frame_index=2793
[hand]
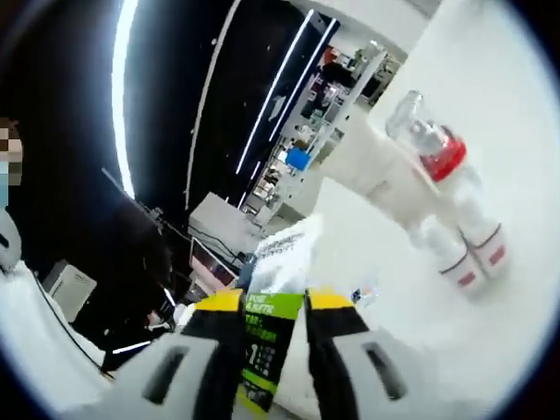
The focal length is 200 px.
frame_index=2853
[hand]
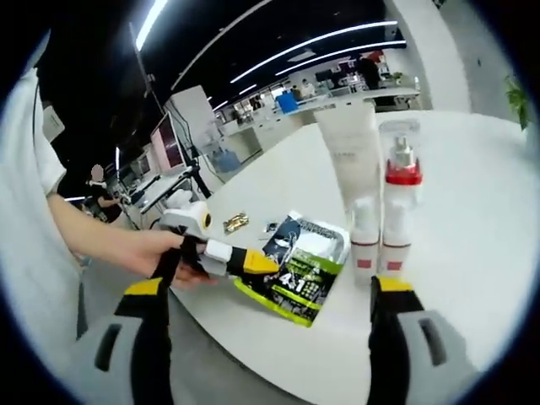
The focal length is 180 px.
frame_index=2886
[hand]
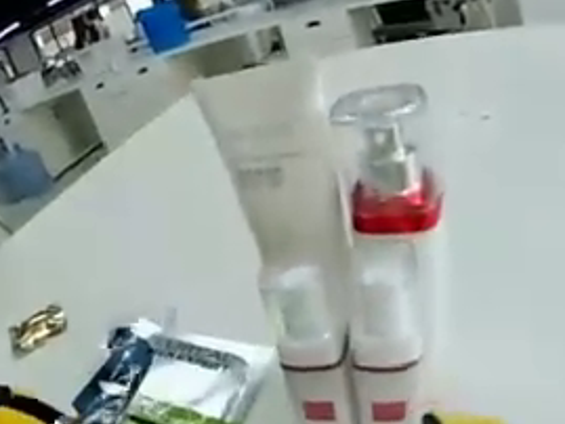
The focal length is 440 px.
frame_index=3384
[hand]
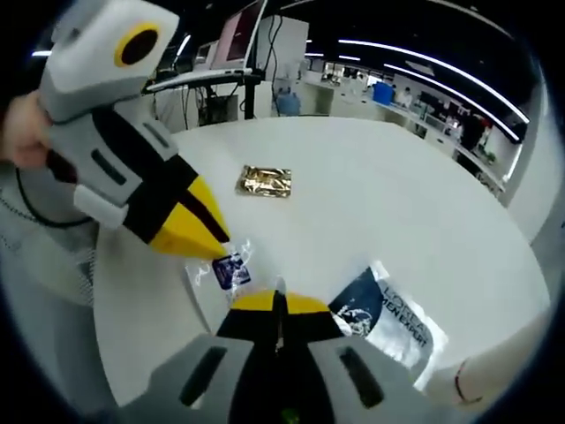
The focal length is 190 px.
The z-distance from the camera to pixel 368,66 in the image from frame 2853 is 8 ft.
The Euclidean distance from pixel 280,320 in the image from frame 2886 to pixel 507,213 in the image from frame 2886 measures 1 ft.
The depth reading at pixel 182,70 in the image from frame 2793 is 6 ft.
